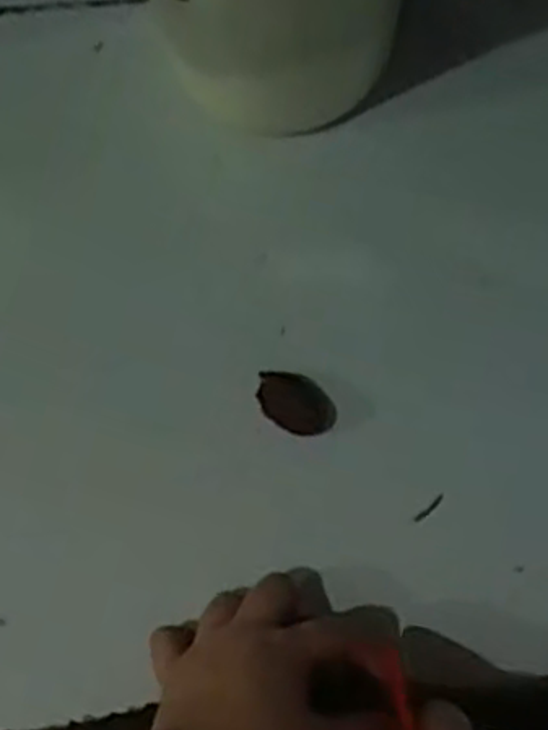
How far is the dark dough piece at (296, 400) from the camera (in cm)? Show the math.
Endpoints: (258, 404), (334, 404)
Physical size ~ 4.4 cm
Apparent size = 334 - 258 = 76 px
Focal length ~ 1040 px
Depth = focal length * physical size / apparent size = 1040 * 4.4 / 76 = 60.2 cm
